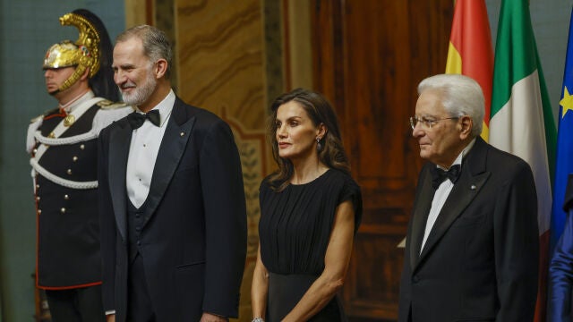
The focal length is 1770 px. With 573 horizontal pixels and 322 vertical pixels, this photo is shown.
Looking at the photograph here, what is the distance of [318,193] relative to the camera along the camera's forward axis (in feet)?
19.1

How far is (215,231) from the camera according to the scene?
224 inches

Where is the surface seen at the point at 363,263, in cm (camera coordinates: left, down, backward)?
(-49, 66, -1132)

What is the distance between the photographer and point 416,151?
10.8 metres

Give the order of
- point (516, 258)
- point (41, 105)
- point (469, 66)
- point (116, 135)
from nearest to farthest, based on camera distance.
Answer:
point (516, 258) < point (116, 135) < point (469, 66) < point (41, 105)

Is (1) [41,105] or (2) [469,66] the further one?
(1) [41,105]

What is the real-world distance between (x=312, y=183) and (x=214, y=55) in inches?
212

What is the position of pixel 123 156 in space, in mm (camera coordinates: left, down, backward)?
(545, -16, -5895)

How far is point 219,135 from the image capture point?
577cm

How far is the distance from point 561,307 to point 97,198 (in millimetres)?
3842

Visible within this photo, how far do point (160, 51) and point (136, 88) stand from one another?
181 millimetres

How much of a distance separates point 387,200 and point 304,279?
5.33 metres

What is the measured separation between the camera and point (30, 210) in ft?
36.3

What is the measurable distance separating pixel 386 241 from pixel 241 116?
1284 mm

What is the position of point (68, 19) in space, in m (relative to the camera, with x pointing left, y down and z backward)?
(1.13, -0.73, -9.15)

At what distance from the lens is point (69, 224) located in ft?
27.5

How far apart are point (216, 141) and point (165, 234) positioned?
1.13 ft

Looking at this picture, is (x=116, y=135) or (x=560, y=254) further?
(x=116, y=135)

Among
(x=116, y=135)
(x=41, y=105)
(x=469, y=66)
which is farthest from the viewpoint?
(x=41, y=105)

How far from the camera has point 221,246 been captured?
5.68 meters

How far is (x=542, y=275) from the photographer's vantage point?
645 centimetres

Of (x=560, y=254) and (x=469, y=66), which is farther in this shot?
(x=469, y=66)

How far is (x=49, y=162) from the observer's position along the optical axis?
846 cm
